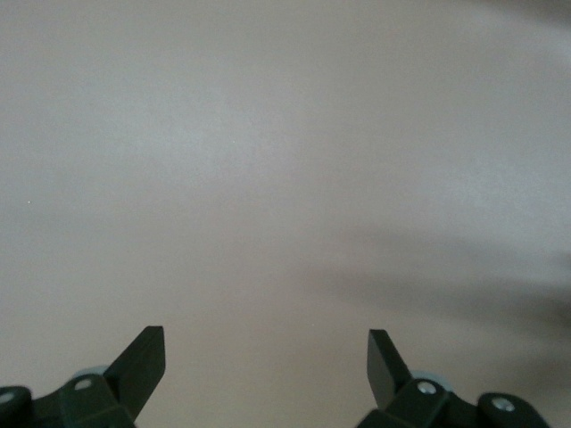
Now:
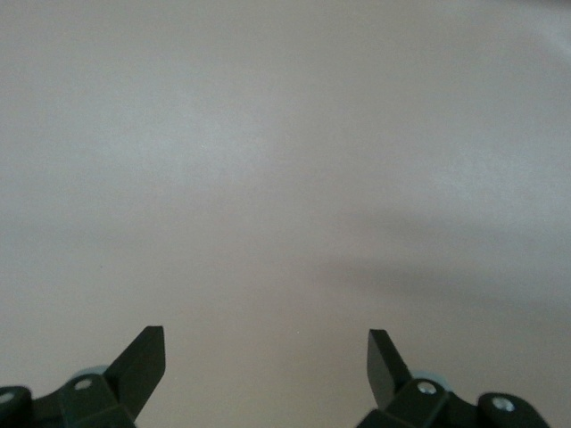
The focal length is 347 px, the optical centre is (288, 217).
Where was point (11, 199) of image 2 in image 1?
[45, 183]
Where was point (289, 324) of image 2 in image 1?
[305, 317]
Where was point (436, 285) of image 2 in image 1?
[448, 287]
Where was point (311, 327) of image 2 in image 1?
[326, 322]
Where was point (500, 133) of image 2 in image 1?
[516, 145]
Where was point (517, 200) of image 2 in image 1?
[529, 209]
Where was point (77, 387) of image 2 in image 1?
on the gripper
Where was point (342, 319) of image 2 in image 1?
[355, 315]
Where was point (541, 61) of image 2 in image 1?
[558, 79]
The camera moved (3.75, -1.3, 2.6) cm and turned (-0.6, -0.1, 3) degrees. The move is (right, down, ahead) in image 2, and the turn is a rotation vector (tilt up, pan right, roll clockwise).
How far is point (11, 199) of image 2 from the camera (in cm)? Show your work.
Match in image 1: (45, 183)
Lens distortion: small
Corrected for the turn = (45, 183) rotated by (0.6, 0.1, -3) degrees = (44, 192)
Disparity in x = 44 - 11 = 33 px
Pixels from centre = 44 - 288 = -244 px
Depth = (focal length * move right - pixels from centre * move ahead) / disparity = (347 * 3.75 - (-244) * 2.6) / 33 = (1301.25 - (-634.4)) / 33 = 1935.65 / 33 = 58.7 cm
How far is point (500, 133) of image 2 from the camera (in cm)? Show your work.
Match in image 1: (516, 145)
Lens distortion: small
Corrected for the turn = (516, 145) rotated by (0.6, 0.1, -3) degrees = (513, 129)
Disparity in x = 513 - 500 = 13 px
Pixels from centre = 513 - 288 = 225 px
Depth = (focal length * move right - pixels from centre * move ahead) / disparity = (347 * 3.75 - 225 * 2.6) / 13 = (1301.25 - 585) / 13 = 716.25 / 13 = 55.1 cm
